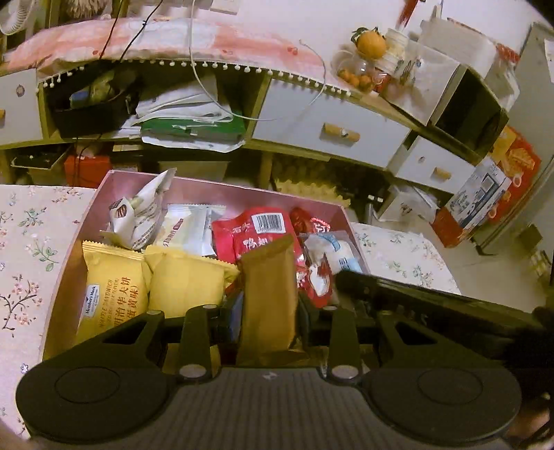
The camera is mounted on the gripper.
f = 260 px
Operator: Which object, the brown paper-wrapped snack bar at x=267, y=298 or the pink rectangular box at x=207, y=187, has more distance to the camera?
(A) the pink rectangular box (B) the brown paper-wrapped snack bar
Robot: (A) the pink rectangular box
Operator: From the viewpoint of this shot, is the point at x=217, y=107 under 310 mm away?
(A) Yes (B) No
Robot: (B) No
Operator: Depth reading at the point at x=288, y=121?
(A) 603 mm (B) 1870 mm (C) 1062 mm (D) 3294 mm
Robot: (A) 603 mm
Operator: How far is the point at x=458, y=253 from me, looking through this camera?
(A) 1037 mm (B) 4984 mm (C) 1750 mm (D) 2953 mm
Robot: (A) 1037 mm
